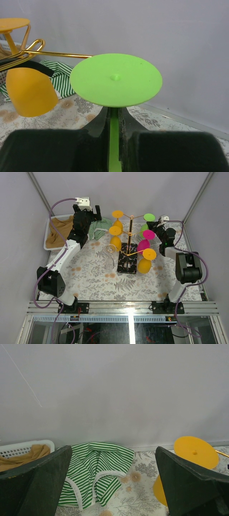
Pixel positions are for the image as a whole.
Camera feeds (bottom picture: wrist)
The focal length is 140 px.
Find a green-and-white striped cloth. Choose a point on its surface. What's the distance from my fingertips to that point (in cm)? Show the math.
Where the fingertips would meet: at (111, 449), depth ~ 14.9 cm
Green-and-white striped cloth: at (95, 469), depth ~ 50.4 cm
Forward = object depth - fingertip depth = 50.4 - 14.9 = 35.5 cm
Right of the fingertips ~ -6.9 cm
Down from the fingertips ~ 11.8 cm
Total distance = sqrt(forward**2 + right**2 + down**2) = sqrt(35.5**2 + (-6.9)**2 + 11.8**2) = 38.0 cm
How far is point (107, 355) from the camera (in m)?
0.33
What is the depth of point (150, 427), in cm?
53.7
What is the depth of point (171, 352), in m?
0.34
